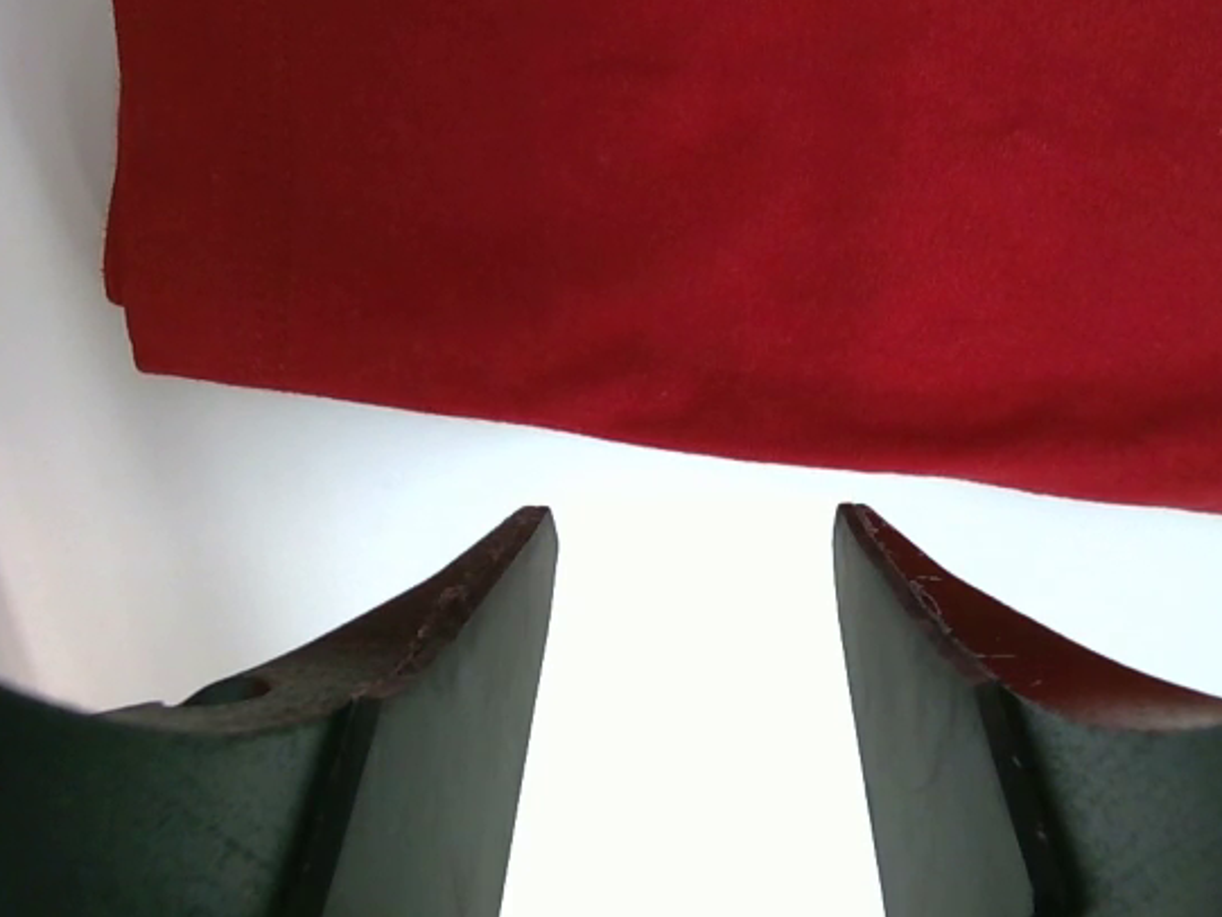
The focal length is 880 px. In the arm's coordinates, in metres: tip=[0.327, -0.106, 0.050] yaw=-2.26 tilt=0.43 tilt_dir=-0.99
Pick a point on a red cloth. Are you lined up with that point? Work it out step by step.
Red cloth: pixel (988, 177)
Spot straight below the gripper: (679, 430)
Offset right in the picture ≈ 0.059 m
Offset up in the picture ≈ 0.048 m
Picture right, in the arm's axes = (cos(yaw), sin(yaw)) = (cos(-2.26), sin(-2.26)) = (-0.636, -0.772)
Picture up, in the arm's axes = (-sin(yaw), cos(yaw)) = (0.772, -0.636)
Move = offset right × picture right + offset up × picture up = 0.059 × (-0.636, -0.772) + 0.048 × (0.772, -0.636) = (0.000, -0.076) m
New position = tip + move = (0.327, -0.106) + (0.000, -0.076) = (0.327, -0.182) m
Distance to move = √(0.000² + (-0.076)²) = 0.076 m
Lined up (within 0.02 m)? 0.076 ≥ 0.02, so no
